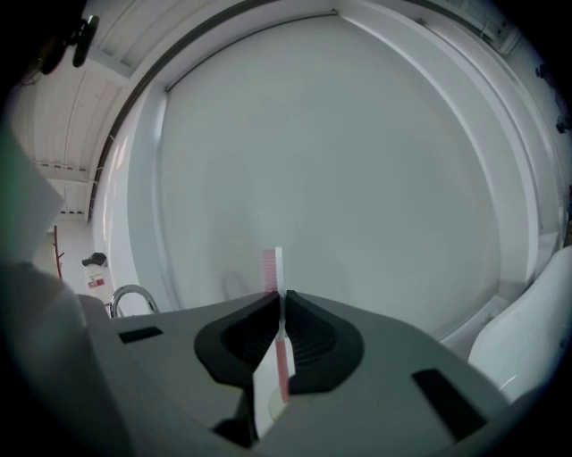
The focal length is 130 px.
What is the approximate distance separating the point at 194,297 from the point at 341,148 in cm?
79.9

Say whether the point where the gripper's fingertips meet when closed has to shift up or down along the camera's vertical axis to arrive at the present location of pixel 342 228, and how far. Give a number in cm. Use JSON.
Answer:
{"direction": "up", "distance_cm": 4.6}

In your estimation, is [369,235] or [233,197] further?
[233,197]

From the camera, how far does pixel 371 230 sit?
0.329 meters

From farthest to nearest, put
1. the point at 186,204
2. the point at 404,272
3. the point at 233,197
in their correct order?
the point at 186,204
the point at 233,197
the point at 404,272

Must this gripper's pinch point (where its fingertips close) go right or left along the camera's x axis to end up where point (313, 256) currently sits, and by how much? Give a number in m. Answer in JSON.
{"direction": "right", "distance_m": 0.082}

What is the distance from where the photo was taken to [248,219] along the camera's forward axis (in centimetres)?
41.6

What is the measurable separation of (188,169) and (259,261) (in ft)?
1.692

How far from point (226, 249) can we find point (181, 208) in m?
0.303

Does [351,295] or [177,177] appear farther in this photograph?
[177,177]

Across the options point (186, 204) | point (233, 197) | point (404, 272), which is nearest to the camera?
point (404, 272)

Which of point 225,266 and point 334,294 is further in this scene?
point 225,266

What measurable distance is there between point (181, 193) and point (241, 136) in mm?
360

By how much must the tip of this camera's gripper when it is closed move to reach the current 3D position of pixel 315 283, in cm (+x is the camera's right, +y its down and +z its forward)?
(9.1, 11.1, 25.8)

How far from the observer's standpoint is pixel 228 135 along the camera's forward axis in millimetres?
442

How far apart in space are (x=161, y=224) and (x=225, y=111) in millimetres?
631

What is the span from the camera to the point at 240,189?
0.424 meters

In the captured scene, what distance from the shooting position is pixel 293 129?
379mm

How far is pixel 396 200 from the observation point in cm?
31.0

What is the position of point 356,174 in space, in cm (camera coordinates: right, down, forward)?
(19.4, -14.4, 33.8)

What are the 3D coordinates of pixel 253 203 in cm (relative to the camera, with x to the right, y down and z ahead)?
(-10.4, -7.3, 41.3)

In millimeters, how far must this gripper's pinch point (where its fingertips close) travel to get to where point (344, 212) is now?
305

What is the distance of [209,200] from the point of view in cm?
45.8

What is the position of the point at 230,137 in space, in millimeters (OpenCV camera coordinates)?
(-215, -338, 439)

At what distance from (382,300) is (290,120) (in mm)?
633

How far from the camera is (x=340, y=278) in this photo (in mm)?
348

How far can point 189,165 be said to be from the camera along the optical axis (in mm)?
494
